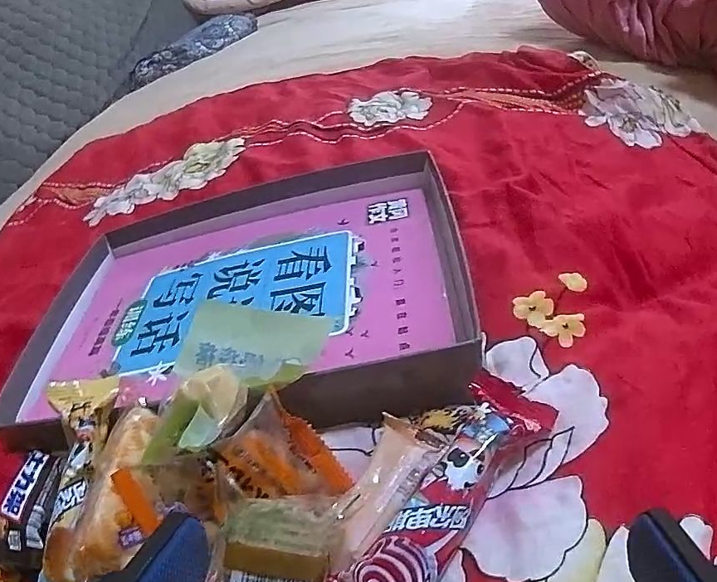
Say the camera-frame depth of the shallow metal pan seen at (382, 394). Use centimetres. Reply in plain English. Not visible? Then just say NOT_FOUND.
NOT_FOUND
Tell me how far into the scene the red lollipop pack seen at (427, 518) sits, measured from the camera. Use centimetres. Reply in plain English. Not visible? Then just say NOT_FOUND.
About 16.3 cm from the camera.
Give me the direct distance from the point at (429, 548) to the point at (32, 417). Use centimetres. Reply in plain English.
Looks like 28.0 cm.
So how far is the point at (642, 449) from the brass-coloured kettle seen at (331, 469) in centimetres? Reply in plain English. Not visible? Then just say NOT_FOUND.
NOT_FOUND
